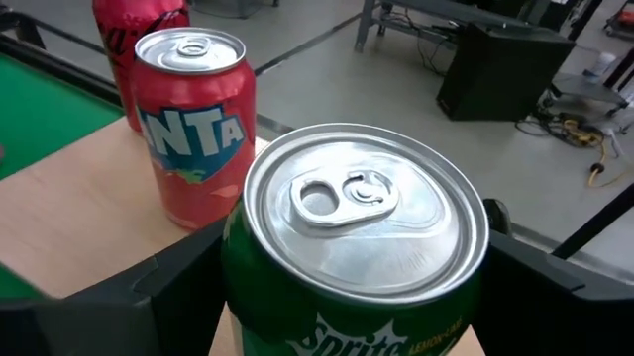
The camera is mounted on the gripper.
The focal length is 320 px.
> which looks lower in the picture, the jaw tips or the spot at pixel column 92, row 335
The spot at pixel column 92, row 335 is lower in the picture.
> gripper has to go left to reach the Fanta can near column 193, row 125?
Yep
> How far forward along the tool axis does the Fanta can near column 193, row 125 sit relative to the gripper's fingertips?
Looks like 6 centimeters.
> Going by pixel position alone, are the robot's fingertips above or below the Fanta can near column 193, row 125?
The robot's fingertips appear below the Fanta can near column 193, row 125 in the photo.
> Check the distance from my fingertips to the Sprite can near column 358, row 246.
Around 4 centimeters, I'd say.
